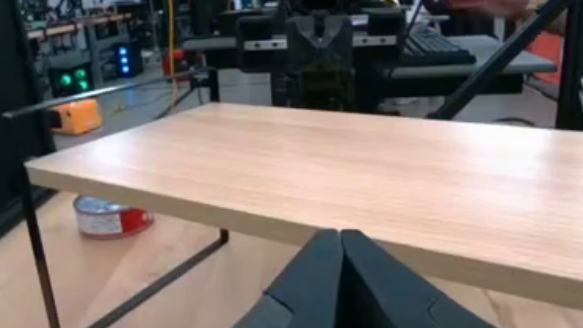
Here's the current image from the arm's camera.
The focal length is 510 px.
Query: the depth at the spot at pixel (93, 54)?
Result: 4823 mm.
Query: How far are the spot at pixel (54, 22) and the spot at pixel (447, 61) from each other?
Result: 4076 mm.
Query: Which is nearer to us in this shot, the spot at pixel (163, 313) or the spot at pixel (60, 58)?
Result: The spot at pixel (163, 313).
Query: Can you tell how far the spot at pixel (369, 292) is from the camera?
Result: 79 mm.
